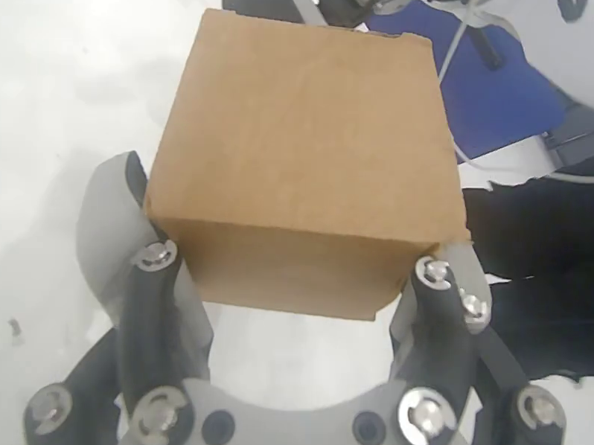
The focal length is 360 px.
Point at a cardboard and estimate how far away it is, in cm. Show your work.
Pixel: (302, 181)
Opposite edges: (159, 149), (459, 187)
Span in the image = √((459 − 159)² + (187 − 149)²) = 302 px
Actual span ≈ 8.0 cm
Distance = focal length × actual span / span in the image = 360 × 8.0 / 302 = 9.5 cm
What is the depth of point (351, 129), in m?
0.096
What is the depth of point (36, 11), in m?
0.212
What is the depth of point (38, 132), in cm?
19.2
